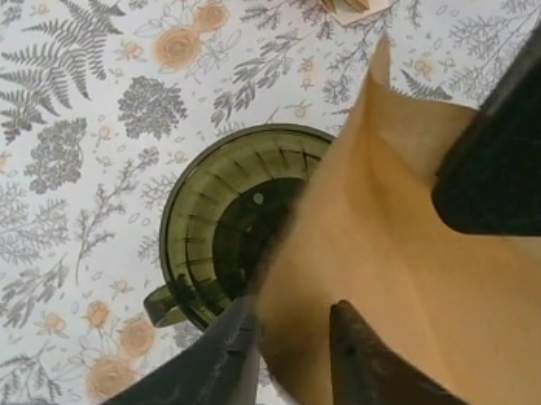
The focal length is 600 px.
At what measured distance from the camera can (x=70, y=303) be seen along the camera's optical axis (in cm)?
49.5

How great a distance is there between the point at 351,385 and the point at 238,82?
0.455 meters

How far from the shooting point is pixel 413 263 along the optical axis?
14.7 centimetres

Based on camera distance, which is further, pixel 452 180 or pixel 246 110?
pixel 246 110

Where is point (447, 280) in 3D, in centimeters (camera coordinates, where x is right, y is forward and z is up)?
(4.4, 14.7, -1.9)

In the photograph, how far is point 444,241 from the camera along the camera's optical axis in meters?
0.141

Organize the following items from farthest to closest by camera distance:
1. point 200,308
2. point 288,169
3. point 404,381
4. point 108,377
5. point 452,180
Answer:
1. point 108,377
2. point 288,169
3. point 200,308
4. point 452,180
5. point 404,381

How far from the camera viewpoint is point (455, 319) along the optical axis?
0.150 m

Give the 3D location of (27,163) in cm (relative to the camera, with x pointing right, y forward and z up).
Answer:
(-21.1, 53.5, 3.4)

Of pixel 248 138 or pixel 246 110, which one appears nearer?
pixel 248 138

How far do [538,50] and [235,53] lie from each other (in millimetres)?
459

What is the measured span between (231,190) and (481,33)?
12.11 inches

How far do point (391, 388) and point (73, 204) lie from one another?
470mm

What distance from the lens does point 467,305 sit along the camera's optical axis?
0.148 meters

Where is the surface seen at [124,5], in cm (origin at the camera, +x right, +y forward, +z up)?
(-13.2, 56.0, 17.8)

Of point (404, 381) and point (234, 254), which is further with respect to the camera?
point (234, 254)

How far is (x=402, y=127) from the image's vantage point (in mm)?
119

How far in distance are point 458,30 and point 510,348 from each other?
1.344 feet

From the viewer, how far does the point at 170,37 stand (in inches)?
21.42

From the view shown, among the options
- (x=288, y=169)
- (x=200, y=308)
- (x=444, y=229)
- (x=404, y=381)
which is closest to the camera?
(x=404, y=381)

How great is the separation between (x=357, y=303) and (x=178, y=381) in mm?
69

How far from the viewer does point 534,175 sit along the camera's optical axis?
10.4 centimetres

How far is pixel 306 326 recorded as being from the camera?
15.1 centimetres
